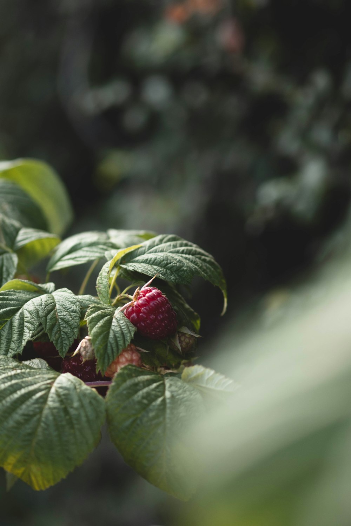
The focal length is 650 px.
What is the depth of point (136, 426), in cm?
23.6
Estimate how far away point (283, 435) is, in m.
0.151
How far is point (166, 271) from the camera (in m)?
0.277
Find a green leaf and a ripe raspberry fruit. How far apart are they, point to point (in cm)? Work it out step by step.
Green leaf: at (154, 426), depth ~ 23.6 cm
Ripe raspberry fruit: at (152, 314), depth ~ 26.7 cm
Difference in the image plane ~ 3.8 cm
Depth difference = 26.7 - 23.6 = 3.1 cm
Distance = sqrt(difference in the image plane**2 + depth difference**2) = sqrt(3.8**2 + 3.1**2) = 4.9 cm
